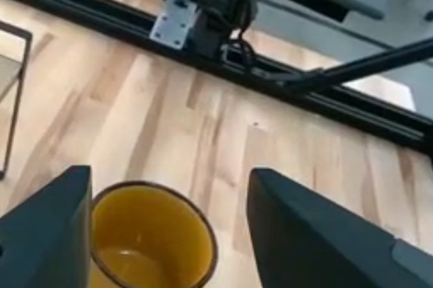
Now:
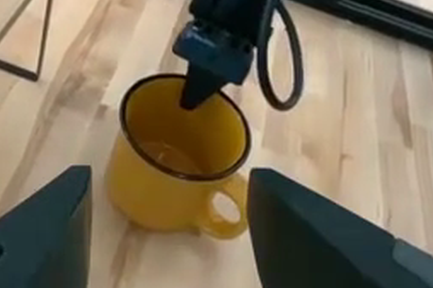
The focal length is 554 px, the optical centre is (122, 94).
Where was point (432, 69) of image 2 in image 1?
[399, 164]
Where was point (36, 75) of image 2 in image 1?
[2, 174]
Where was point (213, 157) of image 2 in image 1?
[180, 269]
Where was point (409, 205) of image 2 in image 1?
out of view
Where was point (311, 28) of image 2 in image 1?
[281, 121]
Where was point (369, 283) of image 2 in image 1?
on the gripper
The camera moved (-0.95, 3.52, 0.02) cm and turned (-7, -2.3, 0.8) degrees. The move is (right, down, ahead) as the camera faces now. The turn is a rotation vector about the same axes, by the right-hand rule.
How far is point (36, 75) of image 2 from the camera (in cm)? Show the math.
In image 1: (2, 174)
Lens distortion: small
With the camera's turn undone = (2, 174) rotated by (7, 2.3, -0.8) degrees = (27, 107)
Shift in y = 107 - 75 = 32 px
Pixels from centre = 107 - 94 = 13 px
Depth = (focal length · move down - pixels from centre · move ahead) / shift = (554 · 3.52 - 13 · 0.02) / 32 = (1950.08 - 0.26) / 32 = 1949.82 / 32 = 60.9 cm
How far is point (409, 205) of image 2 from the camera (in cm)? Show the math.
In image 1: out of view, so can't triangulate
Depth ≈ 63.0 cm
